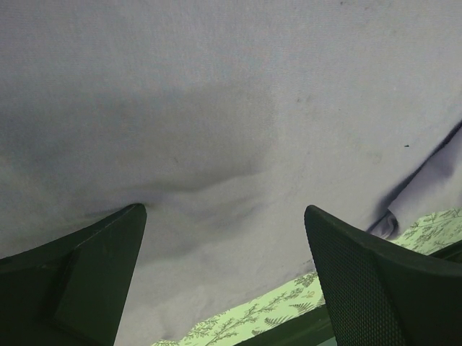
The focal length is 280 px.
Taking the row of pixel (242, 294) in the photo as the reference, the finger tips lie above it.
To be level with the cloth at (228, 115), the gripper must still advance 3.0 centimetres.
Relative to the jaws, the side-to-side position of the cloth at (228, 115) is 0.3 centimetres right.
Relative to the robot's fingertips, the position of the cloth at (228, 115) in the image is higher.
